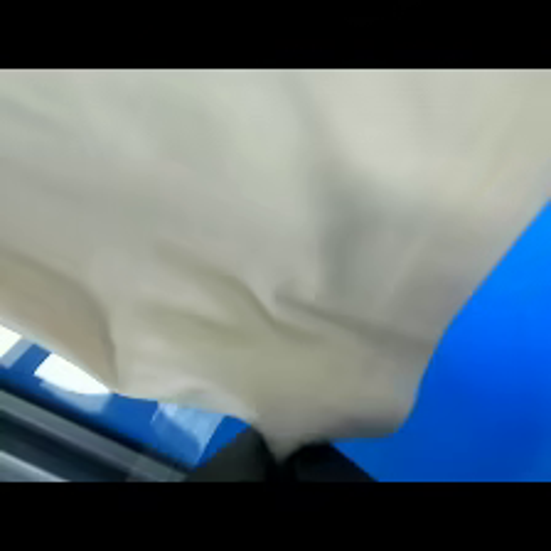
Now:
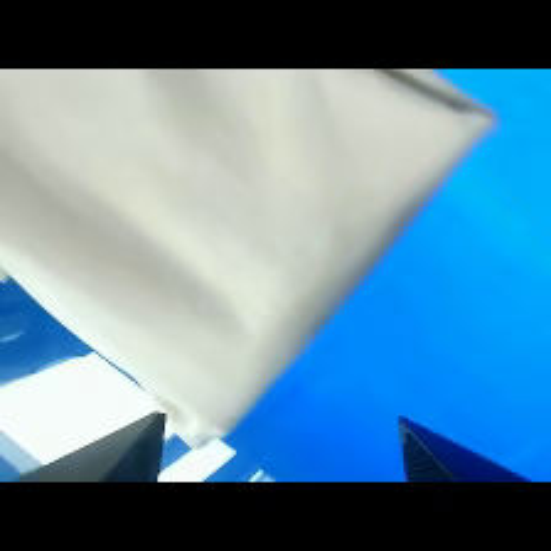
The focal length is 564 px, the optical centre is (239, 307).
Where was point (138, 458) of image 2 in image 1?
on the gripper
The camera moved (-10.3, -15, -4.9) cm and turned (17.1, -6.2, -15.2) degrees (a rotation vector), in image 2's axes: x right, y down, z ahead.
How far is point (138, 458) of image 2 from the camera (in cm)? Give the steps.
In image 1: it moves with the camera, so can't triangulate
Depth by eye ≈ 14.2 cm
